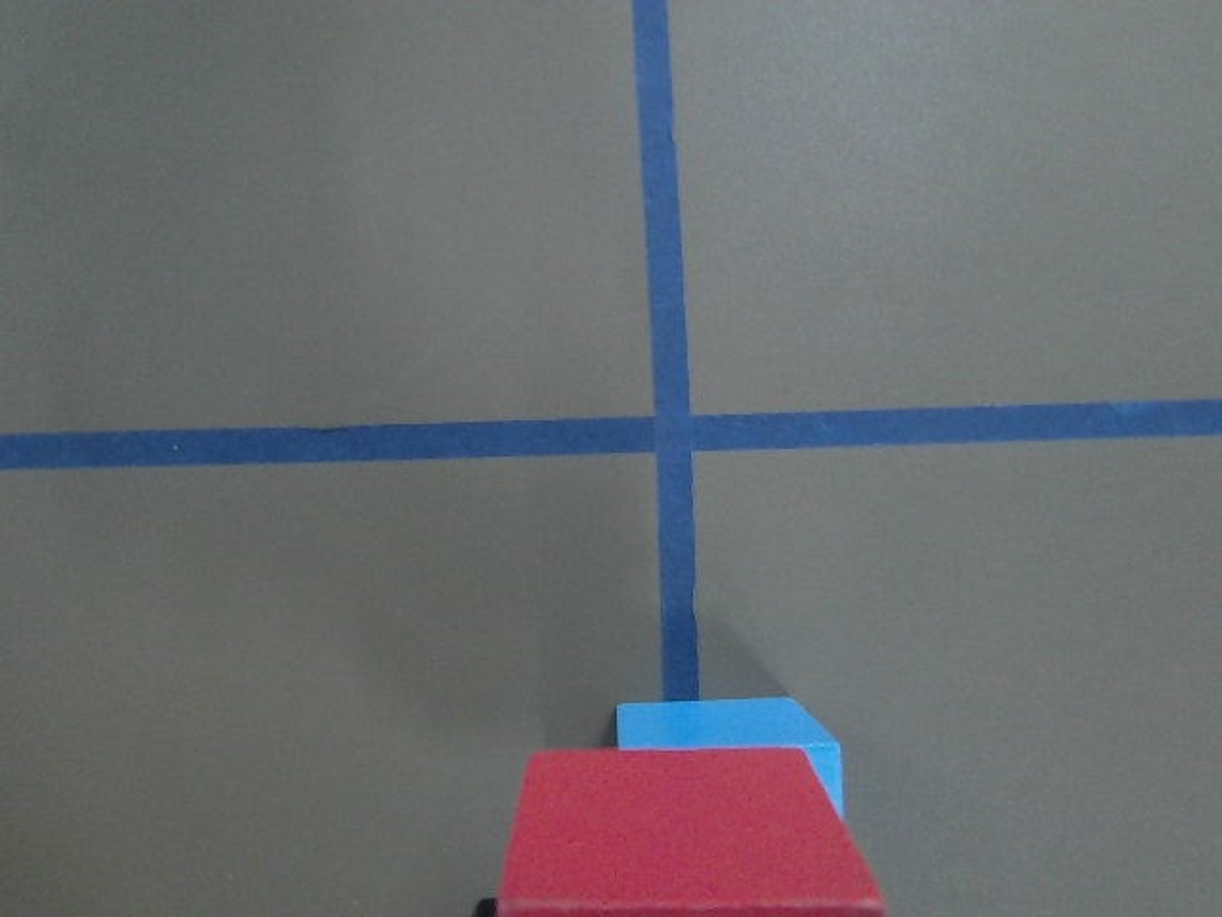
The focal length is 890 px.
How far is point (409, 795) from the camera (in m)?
0.238
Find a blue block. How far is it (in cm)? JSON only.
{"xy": [760, 721], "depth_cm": 21.8}
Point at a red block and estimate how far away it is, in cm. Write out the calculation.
Position in the image: (728, 831)
Edges: (514, 832), (848, 832)
Apparent span = 848 − 514 = 334 px
Real span ≈ 5.2 cm
Depth = focal length × real span ÷ apparent span = 890 × 5.2 ÷ 334 = 13.9 cm
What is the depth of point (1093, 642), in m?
0.241
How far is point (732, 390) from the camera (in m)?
0.244
